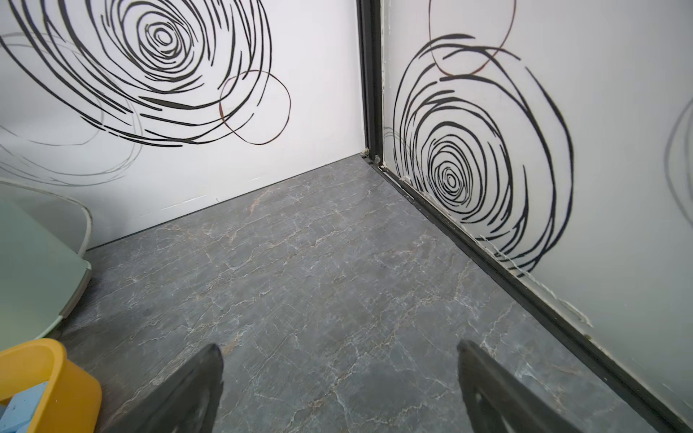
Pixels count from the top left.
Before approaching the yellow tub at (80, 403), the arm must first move 0.216 metres left and 0.132 metres down.
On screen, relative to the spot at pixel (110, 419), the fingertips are higher.
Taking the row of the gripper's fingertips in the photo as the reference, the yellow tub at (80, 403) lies below it.
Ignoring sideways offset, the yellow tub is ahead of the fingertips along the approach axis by 0.050 metres.
